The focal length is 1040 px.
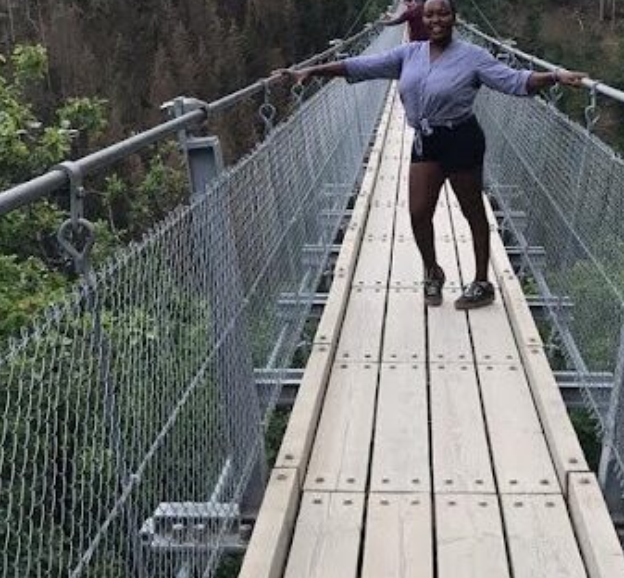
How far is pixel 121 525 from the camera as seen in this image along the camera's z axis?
66.1 inches

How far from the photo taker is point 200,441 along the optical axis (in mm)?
2141

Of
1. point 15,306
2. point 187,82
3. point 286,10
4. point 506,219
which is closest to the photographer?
point 506,219

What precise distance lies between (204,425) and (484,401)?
1.07m

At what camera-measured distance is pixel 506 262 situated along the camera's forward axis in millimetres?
4157

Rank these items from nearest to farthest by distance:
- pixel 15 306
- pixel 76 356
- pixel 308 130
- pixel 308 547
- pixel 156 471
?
pixel 76 356 < pixel 156 471 < pixel 308 547 < pixel 308 130 < pixel 15 306

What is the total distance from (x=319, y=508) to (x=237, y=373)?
36 centimetres

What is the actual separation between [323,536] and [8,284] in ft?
17.2

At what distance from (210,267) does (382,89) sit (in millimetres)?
7973

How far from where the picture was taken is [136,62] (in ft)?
126

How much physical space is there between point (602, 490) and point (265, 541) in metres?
0.88

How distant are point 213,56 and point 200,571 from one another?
34.2 meters

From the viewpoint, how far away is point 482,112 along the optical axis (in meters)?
6.87

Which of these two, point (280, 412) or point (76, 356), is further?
point (280, 412)

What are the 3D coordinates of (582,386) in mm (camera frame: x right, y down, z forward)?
(788, 284, 3025)

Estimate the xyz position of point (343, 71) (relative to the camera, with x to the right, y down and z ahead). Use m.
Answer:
(0.10, -0.73, 3.47)

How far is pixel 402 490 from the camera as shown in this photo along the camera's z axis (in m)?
2.53

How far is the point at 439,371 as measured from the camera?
323 centimetres

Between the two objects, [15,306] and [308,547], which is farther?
[15,306]

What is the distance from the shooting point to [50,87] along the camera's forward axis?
3617 cm

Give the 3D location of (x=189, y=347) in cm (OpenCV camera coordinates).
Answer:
(-27, 13, 236)

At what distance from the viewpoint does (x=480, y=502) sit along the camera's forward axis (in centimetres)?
244

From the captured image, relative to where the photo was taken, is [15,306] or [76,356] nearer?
[76,356]
